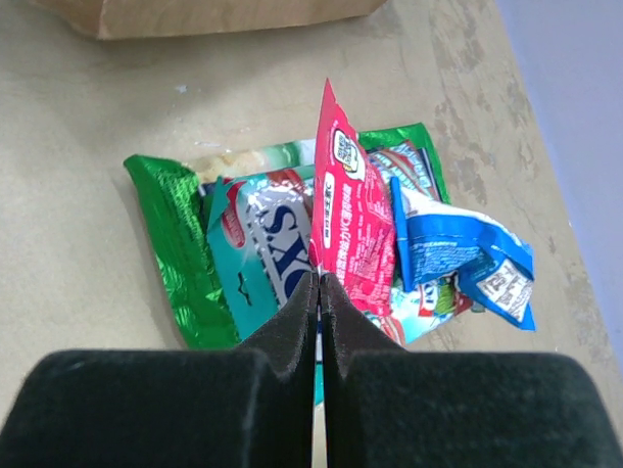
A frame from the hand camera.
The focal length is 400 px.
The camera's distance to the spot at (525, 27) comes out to five hundred thirty-six millimetres.
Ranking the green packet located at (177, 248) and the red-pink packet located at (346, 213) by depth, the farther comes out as the green packet.
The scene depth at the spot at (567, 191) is five hundred sixty-six millimetres.
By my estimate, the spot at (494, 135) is four hundred eighty-nine millimetres from the camera.
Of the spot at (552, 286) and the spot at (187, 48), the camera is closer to the spot at (187, 48).
